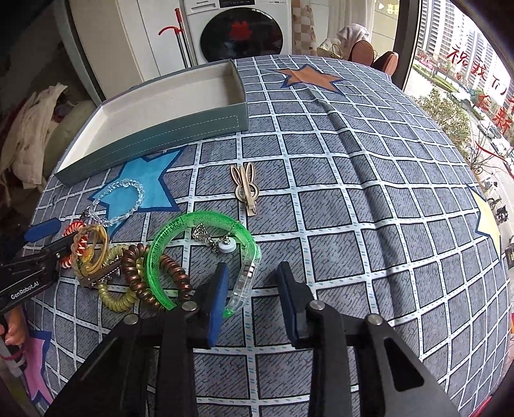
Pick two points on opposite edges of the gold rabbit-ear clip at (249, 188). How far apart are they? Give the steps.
Physical size ≈ 1.9 cm
Edges: (235, 192), (258, 187)
Size in the image = √((258 - 235)² + (192 - 187)²) = 24 px
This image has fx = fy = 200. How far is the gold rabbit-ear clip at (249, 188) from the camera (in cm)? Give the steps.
Depth = focal length · physical size / size in the image = 200 · 1.9 / 24 = 15.8 cm
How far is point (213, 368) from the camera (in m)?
0.099
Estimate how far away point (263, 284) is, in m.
0.125
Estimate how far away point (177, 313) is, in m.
0.071
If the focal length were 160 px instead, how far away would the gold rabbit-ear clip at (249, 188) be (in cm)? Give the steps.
Depth = focal length · physical size / size in the image = 160 · 1.9 / 24 = 12.7 cm
